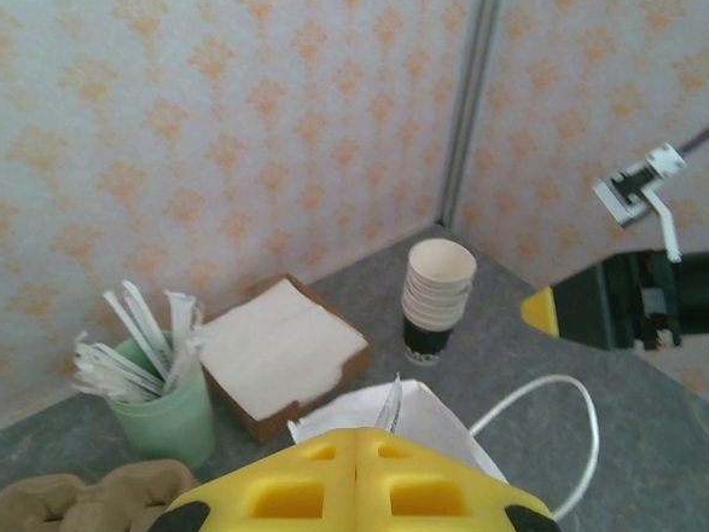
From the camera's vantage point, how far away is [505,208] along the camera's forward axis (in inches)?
37.66

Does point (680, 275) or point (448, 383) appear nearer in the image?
point (680, 275)

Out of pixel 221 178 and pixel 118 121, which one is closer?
pixel 118 121

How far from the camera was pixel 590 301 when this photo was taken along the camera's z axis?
1.029 feet

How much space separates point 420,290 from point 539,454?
0.898 ft

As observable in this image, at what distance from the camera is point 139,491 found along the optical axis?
18.94 inches

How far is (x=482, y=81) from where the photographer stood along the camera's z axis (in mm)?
877

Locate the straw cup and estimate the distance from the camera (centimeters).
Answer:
[168,402], 50.3 centimeters

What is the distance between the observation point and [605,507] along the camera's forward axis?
0.58 metres

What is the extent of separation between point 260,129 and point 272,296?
0.877ft

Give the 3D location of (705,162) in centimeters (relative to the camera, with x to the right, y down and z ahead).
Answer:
(48.4, -14.2, 65.7)

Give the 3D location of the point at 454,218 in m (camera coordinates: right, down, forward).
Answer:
(0.223, -0.106, 1.065)

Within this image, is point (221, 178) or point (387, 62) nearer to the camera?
point (221, 178)

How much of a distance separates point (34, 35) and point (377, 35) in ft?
1.47

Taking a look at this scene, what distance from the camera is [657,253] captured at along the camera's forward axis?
11.73 inches

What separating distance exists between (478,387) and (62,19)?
688mm

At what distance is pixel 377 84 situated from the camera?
0.77m

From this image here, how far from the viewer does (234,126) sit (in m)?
0.65
